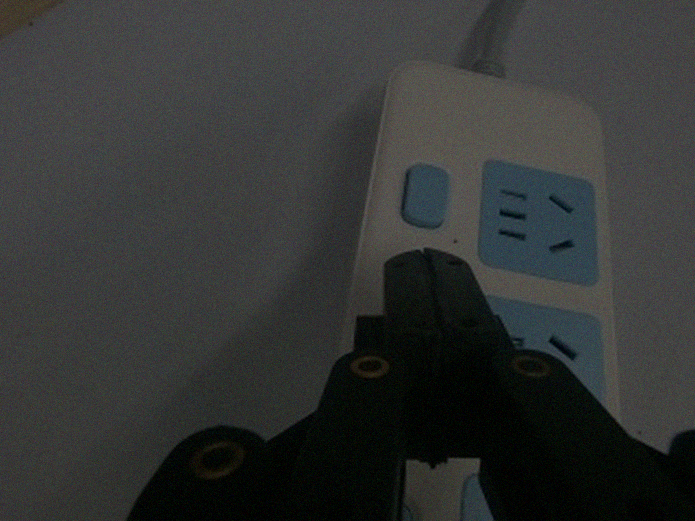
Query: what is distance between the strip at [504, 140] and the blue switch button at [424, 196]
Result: Approx. 3.4 cm
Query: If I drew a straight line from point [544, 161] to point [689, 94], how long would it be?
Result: Approx. 11.6 cm
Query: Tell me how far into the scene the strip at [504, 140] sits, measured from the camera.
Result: Approx. 13.7 cm
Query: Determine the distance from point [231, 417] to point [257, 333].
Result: Approx. 2.4 cm
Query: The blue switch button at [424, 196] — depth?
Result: Approx. 12.6 cm
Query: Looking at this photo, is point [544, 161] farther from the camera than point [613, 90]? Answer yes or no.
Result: No
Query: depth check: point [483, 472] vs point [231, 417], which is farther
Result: Point [231, 417]
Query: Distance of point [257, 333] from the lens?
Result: Approx. 13.9 cm
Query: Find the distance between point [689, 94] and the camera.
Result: Approx. 19.4 cm
